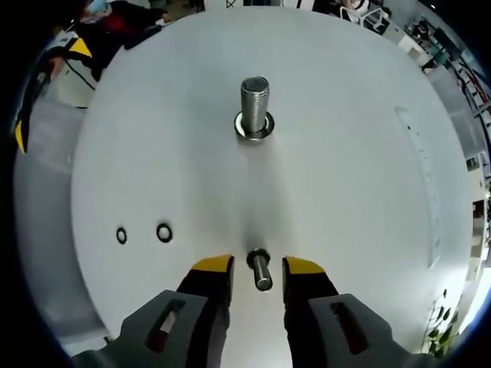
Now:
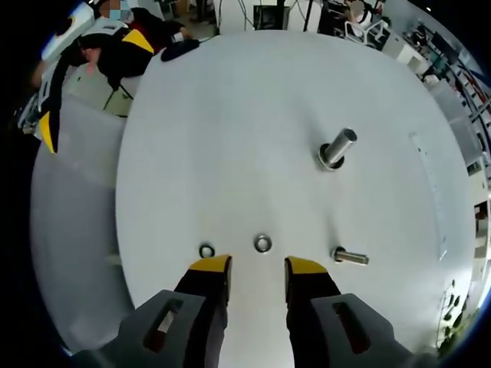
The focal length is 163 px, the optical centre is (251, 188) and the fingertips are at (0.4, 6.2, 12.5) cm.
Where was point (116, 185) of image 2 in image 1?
[74, 177]
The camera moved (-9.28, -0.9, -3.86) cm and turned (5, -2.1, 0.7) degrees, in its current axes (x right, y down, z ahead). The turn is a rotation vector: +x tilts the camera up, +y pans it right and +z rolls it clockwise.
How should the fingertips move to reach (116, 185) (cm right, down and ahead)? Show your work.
Match in image 1: (74, 177)
Lens distortion: too large to triangulate
Depth by eye ~ 19.4 cm
Right of the camera ~ -21.2 cm
Down from the camera ~ -0.4 cm
From the fingertips = (right, down, depth) - fingertips = (-21.2, -0.4, 19.4) - (0.4, 6.2, 12.5) = (-21.6, -6.6, 6.9) cm
Is that point where the fingertips would close? no
